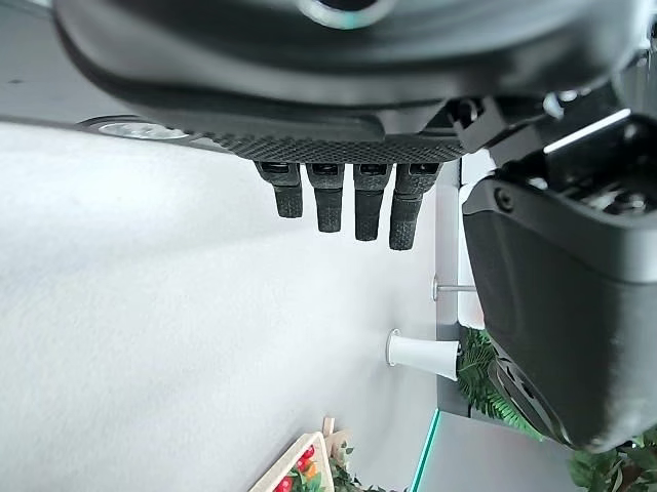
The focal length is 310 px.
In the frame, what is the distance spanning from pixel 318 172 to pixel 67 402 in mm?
722

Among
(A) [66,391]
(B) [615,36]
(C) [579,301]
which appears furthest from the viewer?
(A) [66,391]

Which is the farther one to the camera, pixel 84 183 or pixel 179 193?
pixel 179 193

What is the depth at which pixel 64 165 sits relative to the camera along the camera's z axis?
55.4 cm

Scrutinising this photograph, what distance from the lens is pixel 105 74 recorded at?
5.0 centimetres

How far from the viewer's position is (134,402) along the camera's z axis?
2.189ft

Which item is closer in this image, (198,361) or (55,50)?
(55,50)

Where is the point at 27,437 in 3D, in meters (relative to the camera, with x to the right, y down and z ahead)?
(-0.532, 0.306, 0.506)

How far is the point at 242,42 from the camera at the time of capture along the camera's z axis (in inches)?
1.78

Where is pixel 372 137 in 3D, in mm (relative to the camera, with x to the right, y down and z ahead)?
(6, -25, 65)

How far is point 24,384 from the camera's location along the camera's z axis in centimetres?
50.6

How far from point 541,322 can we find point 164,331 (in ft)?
2.676

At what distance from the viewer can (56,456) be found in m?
0.543

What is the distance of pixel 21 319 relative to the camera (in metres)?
0.503

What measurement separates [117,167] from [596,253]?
786 mm

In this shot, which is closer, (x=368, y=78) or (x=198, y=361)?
(x=368, y=78)

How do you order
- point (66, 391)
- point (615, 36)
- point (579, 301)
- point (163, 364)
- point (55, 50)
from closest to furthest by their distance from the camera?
point (615, 36)
point (579, 301)
point (55, 50)
point (66, 391)
point (163, 364)

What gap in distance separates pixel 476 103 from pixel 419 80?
0.017m

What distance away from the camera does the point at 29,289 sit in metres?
0.513

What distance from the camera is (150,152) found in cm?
68.8

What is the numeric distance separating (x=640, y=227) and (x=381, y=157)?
0.062 meters

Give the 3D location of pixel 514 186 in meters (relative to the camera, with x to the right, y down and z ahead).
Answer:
(0.036, -0.015, 0.066)

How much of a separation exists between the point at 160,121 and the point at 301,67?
32 mm
